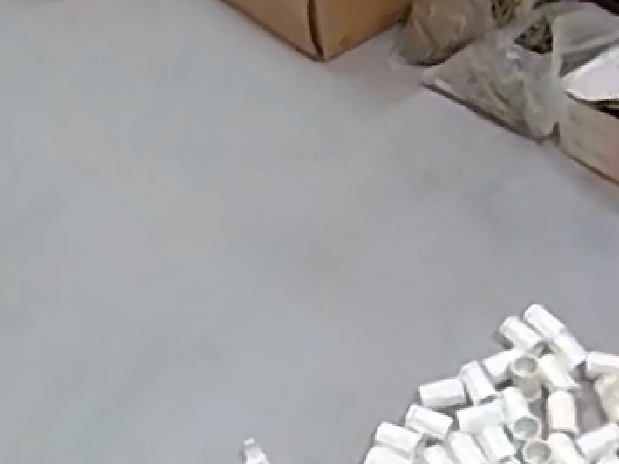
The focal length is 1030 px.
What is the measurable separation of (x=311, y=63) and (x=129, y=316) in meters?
0.415

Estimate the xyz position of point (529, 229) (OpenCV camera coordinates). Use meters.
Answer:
(0.217, -0.002, 1.001)

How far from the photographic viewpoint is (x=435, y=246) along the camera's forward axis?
1.033 meters

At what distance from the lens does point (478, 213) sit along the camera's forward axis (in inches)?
40.80

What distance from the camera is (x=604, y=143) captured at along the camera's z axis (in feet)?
3.342

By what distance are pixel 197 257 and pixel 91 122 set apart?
0.288 m

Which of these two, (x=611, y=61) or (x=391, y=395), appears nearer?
(x=391, y=395)

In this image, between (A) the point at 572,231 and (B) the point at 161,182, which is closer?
(A) the point at 572,231

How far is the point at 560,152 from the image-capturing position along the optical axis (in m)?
1.081

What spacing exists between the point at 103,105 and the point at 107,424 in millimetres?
506

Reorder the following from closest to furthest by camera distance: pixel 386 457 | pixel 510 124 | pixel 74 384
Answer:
pixel 386 457 → pixel 74 384 → pixel 510 124

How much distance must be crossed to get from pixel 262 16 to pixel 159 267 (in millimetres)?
430

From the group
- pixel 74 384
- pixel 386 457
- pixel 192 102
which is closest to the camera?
pixel 386 457

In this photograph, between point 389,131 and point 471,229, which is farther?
point 389,131

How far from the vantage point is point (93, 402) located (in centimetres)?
97.0

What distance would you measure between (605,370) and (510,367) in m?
0.080

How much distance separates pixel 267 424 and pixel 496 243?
285 millimetres

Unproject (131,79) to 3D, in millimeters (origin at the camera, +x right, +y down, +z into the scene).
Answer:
(-226, -196, 1350)

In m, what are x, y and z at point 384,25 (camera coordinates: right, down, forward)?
(0.095, -0.262, 1.301)

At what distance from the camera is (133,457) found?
35.80 inches

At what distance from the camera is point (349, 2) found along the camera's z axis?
124.9 cm

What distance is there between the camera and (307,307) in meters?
1.033

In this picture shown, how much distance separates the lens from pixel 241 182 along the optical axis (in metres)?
1.176
